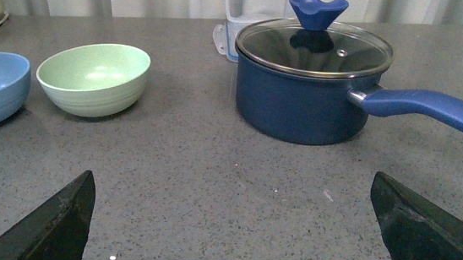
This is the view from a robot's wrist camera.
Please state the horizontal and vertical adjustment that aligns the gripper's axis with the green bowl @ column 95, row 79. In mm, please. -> 151 left and 133 down
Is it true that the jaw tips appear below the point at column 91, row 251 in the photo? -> no
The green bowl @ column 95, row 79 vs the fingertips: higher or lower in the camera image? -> higher
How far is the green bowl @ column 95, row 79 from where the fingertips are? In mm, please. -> 398
